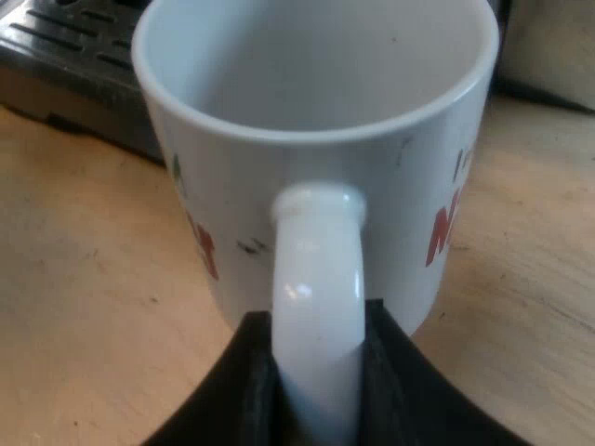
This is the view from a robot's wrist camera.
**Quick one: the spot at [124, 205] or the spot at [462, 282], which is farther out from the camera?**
the spot at [124, 205]

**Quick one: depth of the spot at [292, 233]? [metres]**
roughly 0.105 metres

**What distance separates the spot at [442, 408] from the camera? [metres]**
roughly 0.075 metres

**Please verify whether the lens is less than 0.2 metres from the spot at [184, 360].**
no

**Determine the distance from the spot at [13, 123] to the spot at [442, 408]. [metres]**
roughly 0.423 metres

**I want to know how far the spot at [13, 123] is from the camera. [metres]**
roughly 0.414 metres

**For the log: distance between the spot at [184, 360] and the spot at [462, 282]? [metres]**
roughly 0.152 metres

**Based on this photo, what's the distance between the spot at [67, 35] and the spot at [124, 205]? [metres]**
roughly 0.112 metres

